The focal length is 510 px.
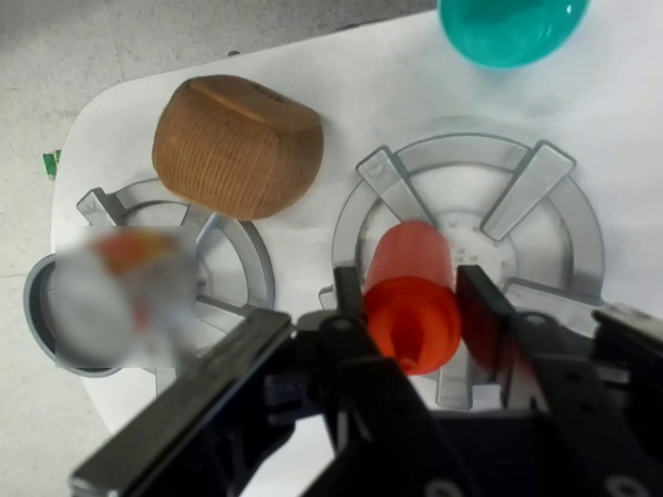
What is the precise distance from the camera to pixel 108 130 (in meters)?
0.31

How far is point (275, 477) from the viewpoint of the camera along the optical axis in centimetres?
34.0

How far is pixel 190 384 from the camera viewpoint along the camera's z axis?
10.1cm

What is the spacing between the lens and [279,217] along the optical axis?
0.29 meters

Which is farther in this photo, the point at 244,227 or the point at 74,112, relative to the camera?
the point at 74,112

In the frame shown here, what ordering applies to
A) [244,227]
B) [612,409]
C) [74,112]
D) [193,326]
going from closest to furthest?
[612,409]
[244,227]
[193,326]
[74,112]

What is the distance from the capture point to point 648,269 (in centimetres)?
24.1

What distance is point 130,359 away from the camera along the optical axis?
10.08 inches

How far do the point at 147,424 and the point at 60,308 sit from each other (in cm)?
19.4

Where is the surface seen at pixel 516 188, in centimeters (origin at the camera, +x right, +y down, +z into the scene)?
(8.4, -2.7, 23.1)

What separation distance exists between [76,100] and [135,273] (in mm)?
727

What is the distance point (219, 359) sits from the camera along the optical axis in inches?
4.30

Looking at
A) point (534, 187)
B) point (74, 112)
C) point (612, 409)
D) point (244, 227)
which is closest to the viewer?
point (612, 409)

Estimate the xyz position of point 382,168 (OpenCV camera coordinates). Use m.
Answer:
(0.024, -0.038, 0.243)

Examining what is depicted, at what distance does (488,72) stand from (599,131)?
5.8 centimetres

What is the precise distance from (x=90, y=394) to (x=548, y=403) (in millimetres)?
353

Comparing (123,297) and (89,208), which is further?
(89,208)

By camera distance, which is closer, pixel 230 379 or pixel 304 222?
pixel 230 379

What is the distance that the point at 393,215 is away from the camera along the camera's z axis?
0.870 ft

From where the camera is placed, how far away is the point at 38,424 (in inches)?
41.13

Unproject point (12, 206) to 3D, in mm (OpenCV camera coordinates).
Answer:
(-593, -78, 932)

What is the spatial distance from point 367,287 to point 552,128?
5.48 inches

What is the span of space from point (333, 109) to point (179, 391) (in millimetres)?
200
